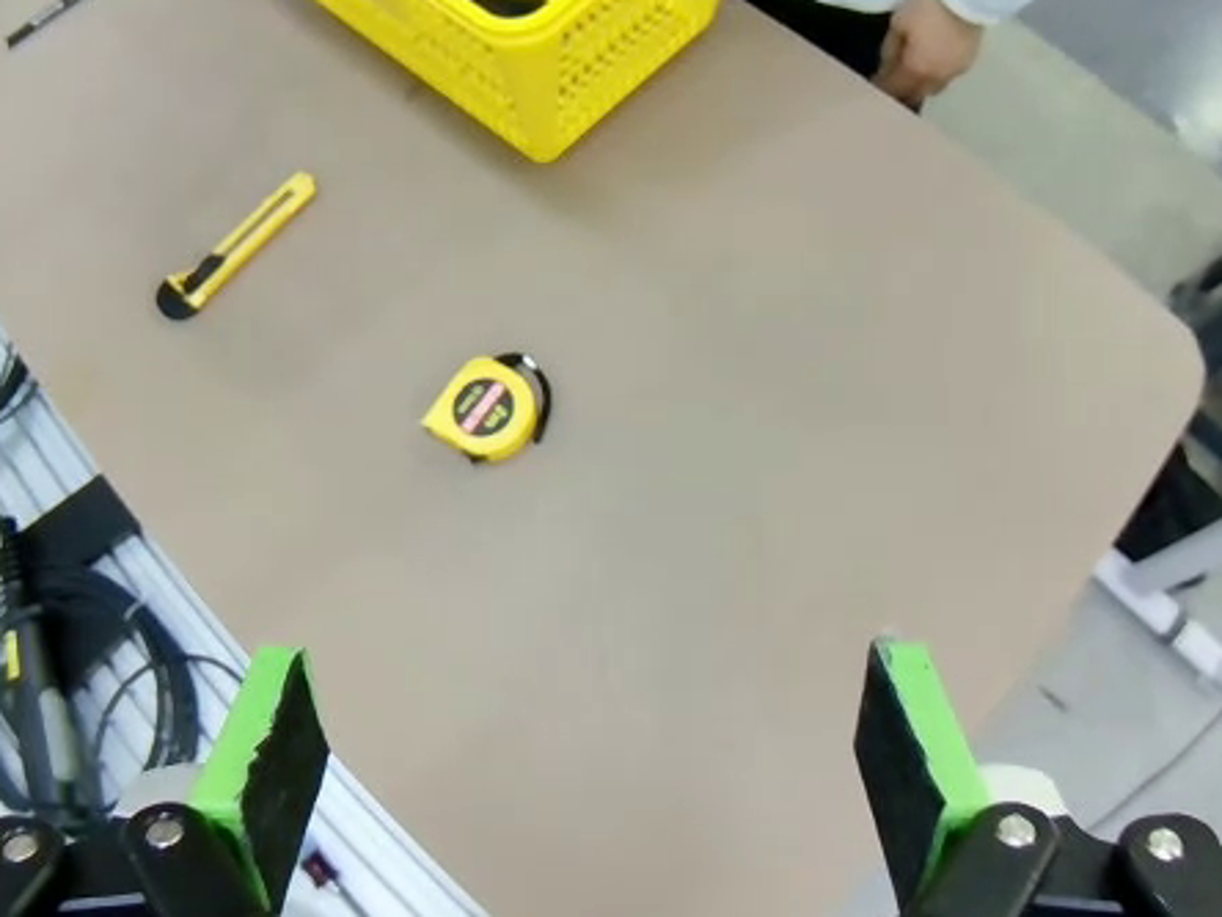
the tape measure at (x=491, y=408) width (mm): 67
